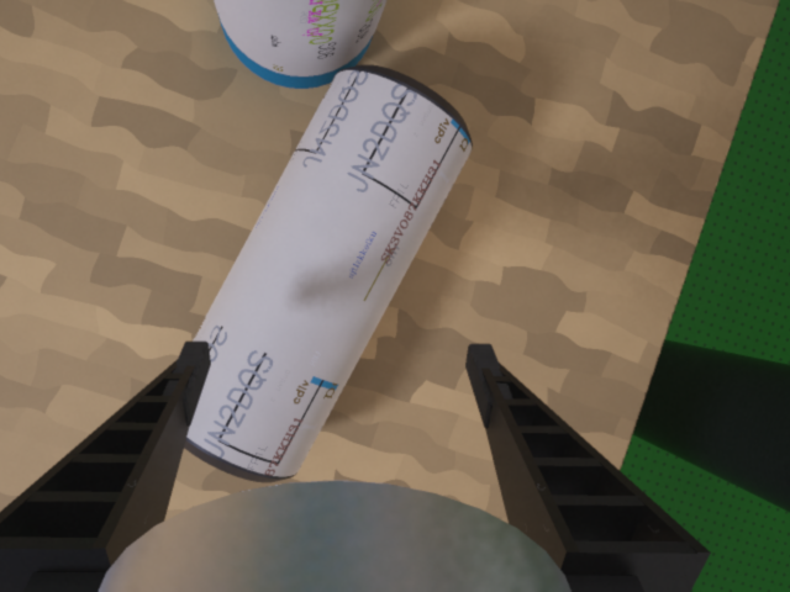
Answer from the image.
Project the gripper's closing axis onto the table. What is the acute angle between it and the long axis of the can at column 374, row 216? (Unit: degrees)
62
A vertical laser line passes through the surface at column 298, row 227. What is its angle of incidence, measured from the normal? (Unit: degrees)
30
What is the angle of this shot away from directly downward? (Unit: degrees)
11
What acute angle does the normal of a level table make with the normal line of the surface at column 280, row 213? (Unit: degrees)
50
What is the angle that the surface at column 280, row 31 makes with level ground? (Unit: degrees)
90
